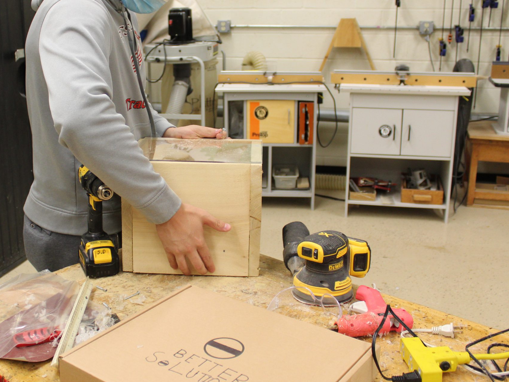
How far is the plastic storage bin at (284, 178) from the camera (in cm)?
362.1
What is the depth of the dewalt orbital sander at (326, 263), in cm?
105.7
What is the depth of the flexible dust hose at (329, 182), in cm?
397.3
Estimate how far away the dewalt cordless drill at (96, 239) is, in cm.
115.1
